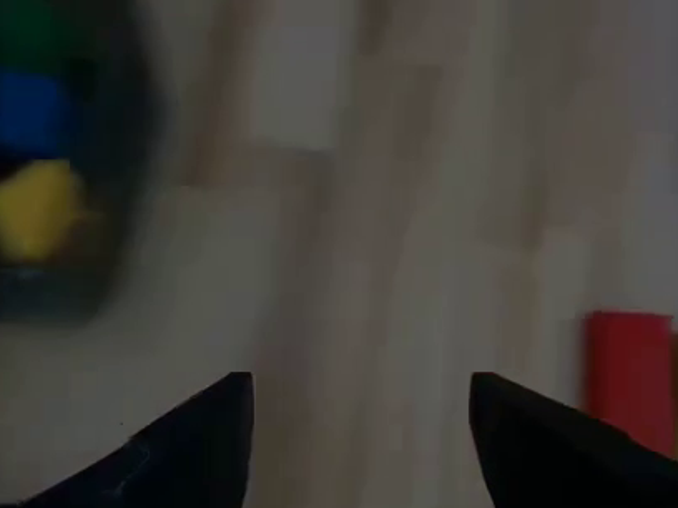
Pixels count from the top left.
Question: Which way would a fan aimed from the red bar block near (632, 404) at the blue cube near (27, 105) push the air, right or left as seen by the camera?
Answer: left

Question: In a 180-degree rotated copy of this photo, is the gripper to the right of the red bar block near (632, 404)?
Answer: yes

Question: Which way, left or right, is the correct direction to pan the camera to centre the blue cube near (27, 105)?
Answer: left

